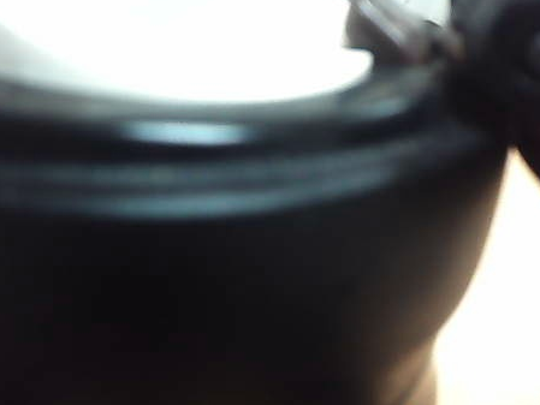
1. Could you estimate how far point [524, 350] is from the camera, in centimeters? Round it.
67 centimeters.
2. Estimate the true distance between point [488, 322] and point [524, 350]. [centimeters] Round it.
5 centimeters.
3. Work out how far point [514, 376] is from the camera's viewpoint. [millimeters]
620 millimeters.
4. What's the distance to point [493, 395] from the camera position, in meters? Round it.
0.58 meters.
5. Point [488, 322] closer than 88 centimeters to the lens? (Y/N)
Y.
